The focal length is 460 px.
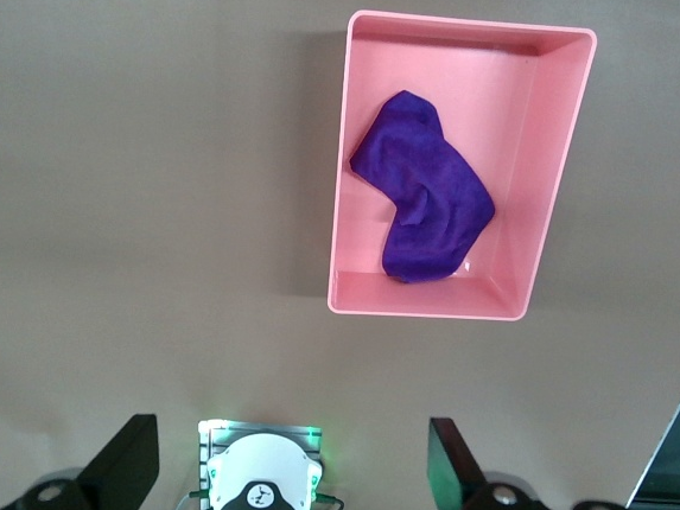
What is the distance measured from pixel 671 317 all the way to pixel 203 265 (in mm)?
683

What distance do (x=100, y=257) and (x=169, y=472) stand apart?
0.400m

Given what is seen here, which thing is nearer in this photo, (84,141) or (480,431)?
(84,141)

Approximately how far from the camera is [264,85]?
53.4cm

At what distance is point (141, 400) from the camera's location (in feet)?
2.301

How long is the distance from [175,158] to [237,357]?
0.989ft

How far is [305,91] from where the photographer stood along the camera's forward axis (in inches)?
21.26

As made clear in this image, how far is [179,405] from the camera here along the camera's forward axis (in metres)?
0.709

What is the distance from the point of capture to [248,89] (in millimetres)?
534

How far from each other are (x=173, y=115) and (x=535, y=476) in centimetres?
81.5

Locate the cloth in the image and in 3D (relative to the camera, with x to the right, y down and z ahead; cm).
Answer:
(424, 198), at (10.2, -6.8, 56.0)

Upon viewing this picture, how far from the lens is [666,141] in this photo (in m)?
0.583

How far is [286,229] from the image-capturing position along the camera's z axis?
1.985 feet

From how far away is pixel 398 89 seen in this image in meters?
0.543

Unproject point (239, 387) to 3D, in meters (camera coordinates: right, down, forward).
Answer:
(-0.156, 0.204, 0.701)

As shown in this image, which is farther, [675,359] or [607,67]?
[675,359]

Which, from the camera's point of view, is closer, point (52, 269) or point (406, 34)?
point (406, 34)

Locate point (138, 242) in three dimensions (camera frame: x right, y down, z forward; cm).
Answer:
(-26.8, -1.7, 60.0)
